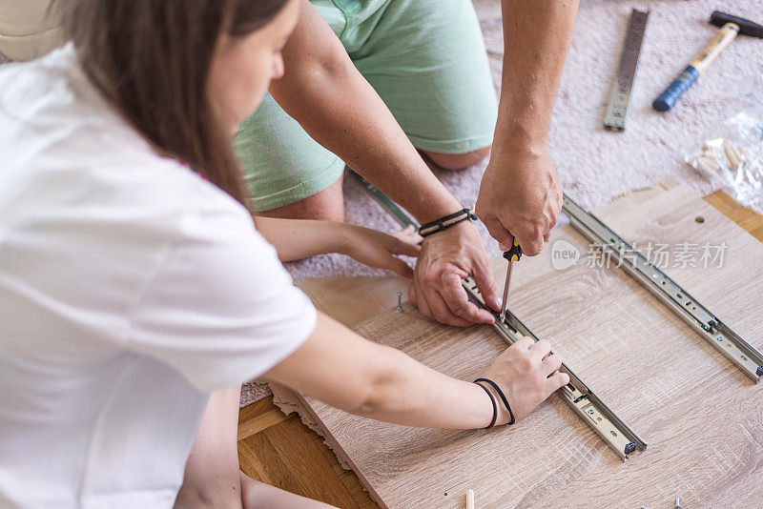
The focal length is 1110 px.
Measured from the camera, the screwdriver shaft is 1.3 m away.
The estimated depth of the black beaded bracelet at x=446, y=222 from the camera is 1.4 m.
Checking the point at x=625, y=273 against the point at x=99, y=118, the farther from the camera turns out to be the point at x=625, y=273.
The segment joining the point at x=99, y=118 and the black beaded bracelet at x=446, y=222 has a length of 0.6 m.
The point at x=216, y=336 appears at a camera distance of 0.9 m.
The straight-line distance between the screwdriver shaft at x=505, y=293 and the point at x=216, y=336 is 0.5 m.
